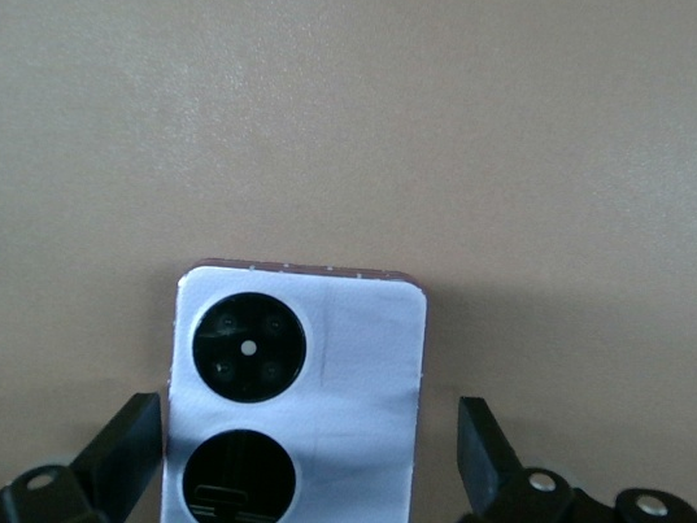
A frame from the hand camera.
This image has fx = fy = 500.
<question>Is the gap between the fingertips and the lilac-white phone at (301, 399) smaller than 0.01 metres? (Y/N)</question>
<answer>N</answer>
